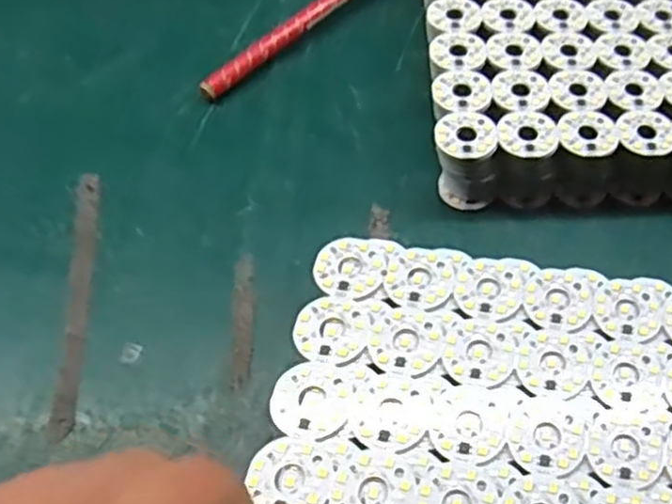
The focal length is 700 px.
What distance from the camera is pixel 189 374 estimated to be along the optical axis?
1.073 feet

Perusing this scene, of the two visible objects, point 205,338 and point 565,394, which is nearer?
point 565,394

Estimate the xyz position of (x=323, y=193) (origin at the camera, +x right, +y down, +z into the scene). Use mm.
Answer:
(-4, -31, 378)

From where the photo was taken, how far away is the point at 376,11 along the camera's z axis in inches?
17.78

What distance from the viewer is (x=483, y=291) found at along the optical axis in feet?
0.991

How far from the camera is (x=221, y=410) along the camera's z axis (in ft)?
1.038

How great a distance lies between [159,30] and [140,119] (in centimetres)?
7.4

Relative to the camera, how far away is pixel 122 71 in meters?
0.447

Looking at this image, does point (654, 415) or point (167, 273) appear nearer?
point (654, 415)

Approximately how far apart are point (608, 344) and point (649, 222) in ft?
0.333

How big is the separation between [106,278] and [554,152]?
0.727ft

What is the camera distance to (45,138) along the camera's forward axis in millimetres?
421

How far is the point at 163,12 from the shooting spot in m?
0.472

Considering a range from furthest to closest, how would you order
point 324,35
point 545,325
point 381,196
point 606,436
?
point 324,35 → point 381,196 → point 545,325 → point 606,436

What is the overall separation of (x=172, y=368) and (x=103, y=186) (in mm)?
117

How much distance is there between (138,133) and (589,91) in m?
0.247

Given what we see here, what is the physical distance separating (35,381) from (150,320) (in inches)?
1.98

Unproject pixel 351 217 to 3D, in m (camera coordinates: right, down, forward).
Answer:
(0.010, -0.018, 0.369)

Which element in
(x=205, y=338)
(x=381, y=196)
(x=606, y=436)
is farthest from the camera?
(x=381, y=196)

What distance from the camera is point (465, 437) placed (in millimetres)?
267

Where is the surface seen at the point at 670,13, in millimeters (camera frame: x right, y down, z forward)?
(196, -141, 382)

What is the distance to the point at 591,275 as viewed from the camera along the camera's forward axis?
11.82 inches

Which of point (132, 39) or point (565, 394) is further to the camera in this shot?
point (132, 39)
